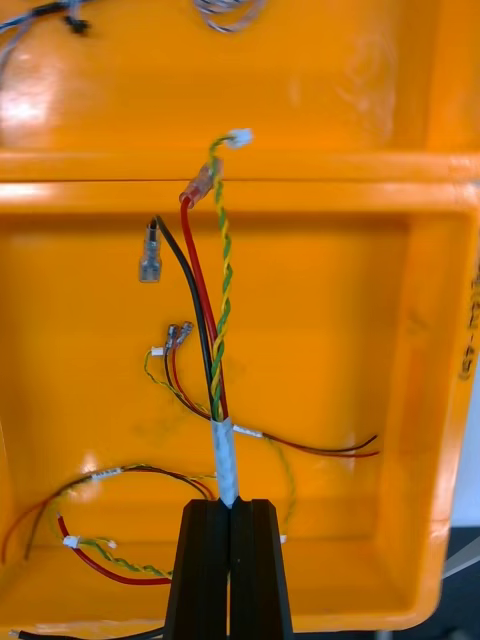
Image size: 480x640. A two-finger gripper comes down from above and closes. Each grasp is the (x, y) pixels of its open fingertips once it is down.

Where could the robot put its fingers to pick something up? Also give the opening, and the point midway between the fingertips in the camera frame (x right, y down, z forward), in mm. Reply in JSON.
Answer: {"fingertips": [[158, 192], [243, 188]], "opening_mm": 42, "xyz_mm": [-15, -65, 197]}

